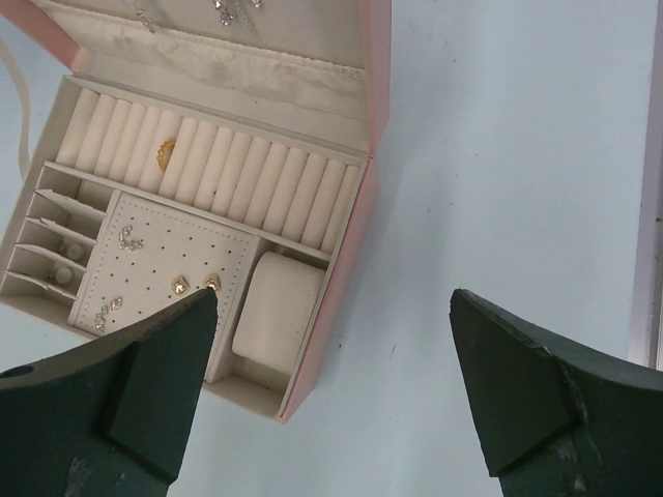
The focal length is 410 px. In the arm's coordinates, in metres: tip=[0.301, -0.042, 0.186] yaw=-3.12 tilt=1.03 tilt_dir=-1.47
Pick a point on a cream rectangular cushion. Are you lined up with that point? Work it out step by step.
Cream rectangular cushion: pixel (284, 289)
Spot straight below the gripper: (365, 303)
Gap right in the image ≈ -0.043 m
Gap up in the image ≈ 0.008 m
Image right, in the arm's axes = (cos(yaw), sin(yaw)) = (cos(-3.12), sin(-3.12)) = (-1.000, -0.022)
Image up, in the arm's axes = (-sin(yaw), cos(yaw)) = (0.022, -1.000)
Move = gap right × image right + gap up × image up = -0.043 × (-1.000, -0.022) + 0.008 × (0.022, -1.000) = (0.043, -0.007) m
New position = tip + move = (0.301, -0.042) + (0.043, -0.007) = (0.344, -0.049) m
Distance to move = √(0.043² + (-0.007)²) = 0.044 m
Lined up (within 0.02 m)? 0.044 ≥ 0.02, so no
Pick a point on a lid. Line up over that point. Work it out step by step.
Lid: pixel (312, 56)
Spot straight below the gripper: (365, 303)
Gap right in the image ≈ -0.016 m
Gap up in the image ≈ 0.124 m
Image right, in the arm's axes = (cos(yaw), sin(yaw)) = (cos(-3.12), sin(-3.12)) = (-1.000, -0.022)
Image up, in the arm's axes = (-sin(yaw), cos(yaw)) = (0.022, -1.000)
Move = gap right × image right + gap up × image up = -0.016 × (-1.000, -0.022) + 0.124 × (0.022, -1.000) = (0.019, -0.124) m
New position = tip + move = (0.301, -0.042) + (0.019, -0.124) = (0.320, -0.166) m
Distance to move = √(0.019² + (-0.124)²) = 0.125 m
Lined up before the move (within 0.02 m)? 0.125 ≥ 0.02, so no
